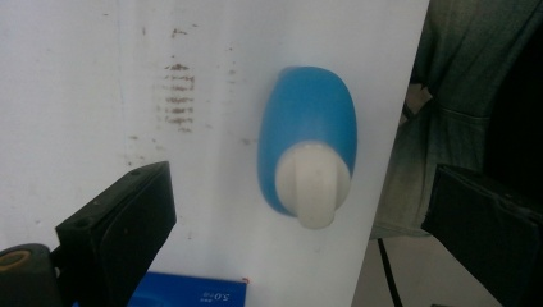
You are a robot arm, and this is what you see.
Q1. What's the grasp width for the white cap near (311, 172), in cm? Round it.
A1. I'd put it at 3 cm.

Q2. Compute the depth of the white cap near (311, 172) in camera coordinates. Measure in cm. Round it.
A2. Close to 12 cm.

